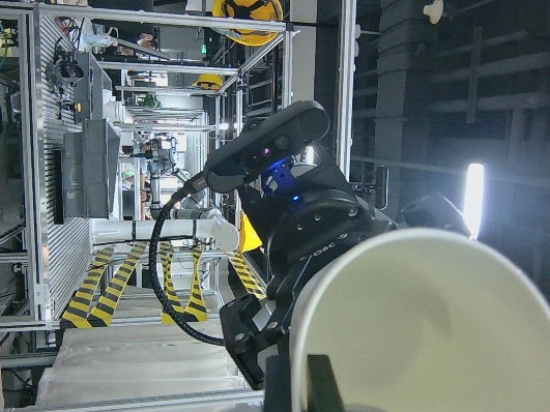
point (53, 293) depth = 73.7 inches
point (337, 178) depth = 12.6 inches
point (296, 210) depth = 11.2 inches
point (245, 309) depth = 10.4 inches
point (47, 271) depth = 70.4 inches
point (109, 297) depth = 85.6 inches
